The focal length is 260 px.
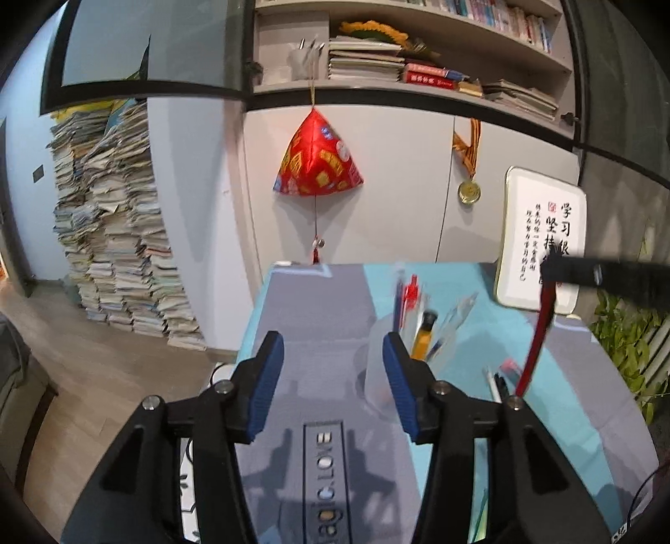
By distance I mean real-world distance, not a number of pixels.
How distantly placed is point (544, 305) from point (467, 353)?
0.213m

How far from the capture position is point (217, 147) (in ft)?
1.623

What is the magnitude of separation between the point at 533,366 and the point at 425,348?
0.247ft

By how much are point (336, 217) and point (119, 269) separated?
0.930 metres

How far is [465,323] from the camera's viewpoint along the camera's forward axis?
0.344 meters

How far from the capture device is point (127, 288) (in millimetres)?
828

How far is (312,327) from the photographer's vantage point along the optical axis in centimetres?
34.6

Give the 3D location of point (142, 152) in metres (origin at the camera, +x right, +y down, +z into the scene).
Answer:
(-0.558, -0.348, 0.517)

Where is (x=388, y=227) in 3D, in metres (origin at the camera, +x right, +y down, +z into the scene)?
(0.139, -0.123, 0.674)

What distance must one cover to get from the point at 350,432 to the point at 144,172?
842mm

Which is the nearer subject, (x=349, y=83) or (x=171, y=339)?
(x=349, y=83)

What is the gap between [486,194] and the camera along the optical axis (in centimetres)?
61.2

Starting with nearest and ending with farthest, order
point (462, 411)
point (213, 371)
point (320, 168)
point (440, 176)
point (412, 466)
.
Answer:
1. point (462, 411)
2. point (412, 466)
3. point (320, 168)
4. point (440, 176)
5. point (213, 371)

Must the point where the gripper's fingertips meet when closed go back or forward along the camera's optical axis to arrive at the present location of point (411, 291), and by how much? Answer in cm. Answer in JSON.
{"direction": "forward", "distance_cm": 9.6}

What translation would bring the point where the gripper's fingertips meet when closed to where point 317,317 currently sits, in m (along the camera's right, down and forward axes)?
(-0.028, 0.029, 0.233)

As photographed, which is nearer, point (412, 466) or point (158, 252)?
point (412, 466)

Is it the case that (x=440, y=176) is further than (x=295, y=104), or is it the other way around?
(x=440, y=176)

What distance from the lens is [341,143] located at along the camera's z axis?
19.53 inches

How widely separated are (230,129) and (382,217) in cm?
44.6

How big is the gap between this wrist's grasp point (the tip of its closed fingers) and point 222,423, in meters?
0.079

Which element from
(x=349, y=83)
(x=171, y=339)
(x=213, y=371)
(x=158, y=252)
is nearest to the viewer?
(x=349, y=83)

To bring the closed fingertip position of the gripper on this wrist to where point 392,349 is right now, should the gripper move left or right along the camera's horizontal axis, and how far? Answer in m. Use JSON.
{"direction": "right", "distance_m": 0.024}

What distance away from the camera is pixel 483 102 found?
1.602ft

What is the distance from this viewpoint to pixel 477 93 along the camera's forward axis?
524 millimetres

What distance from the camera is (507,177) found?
34.4 cm

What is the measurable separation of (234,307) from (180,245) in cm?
25.3

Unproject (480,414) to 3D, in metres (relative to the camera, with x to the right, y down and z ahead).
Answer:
(0.044, 0.043, 0.061)
